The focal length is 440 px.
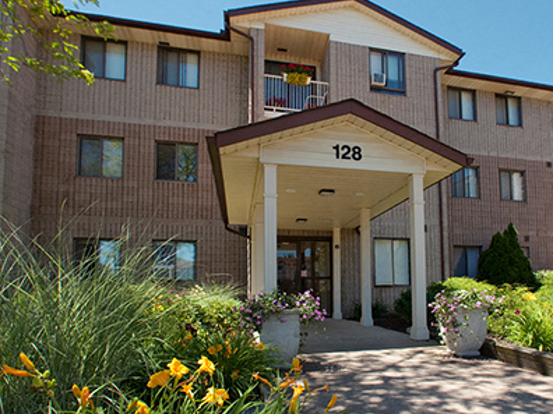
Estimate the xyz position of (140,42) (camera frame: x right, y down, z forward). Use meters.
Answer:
(-3.73, -4.62, 13.25)

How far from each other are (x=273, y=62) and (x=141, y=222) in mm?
6343

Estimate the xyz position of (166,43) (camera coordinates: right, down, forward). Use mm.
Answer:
(-3031, -4647, 13321)

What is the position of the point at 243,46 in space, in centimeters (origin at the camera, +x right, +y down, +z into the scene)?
(-88, -466, 1324)

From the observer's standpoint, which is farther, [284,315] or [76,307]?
[284,315]

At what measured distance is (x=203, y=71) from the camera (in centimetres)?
1341

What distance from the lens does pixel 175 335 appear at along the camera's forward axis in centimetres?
445

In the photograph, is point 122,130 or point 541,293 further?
point 122,130

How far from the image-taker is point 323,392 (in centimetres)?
453

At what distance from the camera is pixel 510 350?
5.59 meters

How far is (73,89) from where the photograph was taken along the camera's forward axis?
42.2 ft

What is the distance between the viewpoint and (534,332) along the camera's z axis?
546 centimetres

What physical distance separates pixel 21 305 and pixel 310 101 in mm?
11581

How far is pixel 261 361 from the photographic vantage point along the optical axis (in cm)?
462

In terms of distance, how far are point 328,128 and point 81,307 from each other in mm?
5213

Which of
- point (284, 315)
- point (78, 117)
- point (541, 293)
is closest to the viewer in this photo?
point (284, 315)

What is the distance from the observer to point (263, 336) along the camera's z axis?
20.0 feet

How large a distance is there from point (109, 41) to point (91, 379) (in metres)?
12.3

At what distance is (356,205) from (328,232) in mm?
3336

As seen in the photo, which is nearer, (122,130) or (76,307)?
(76,307)

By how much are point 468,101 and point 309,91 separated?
18.7 feet

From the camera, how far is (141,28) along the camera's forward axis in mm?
12598

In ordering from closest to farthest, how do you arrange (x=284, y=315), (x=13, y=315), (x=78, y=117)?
(x=13, y=315), (x=284, y=315), (x=78, y=117)
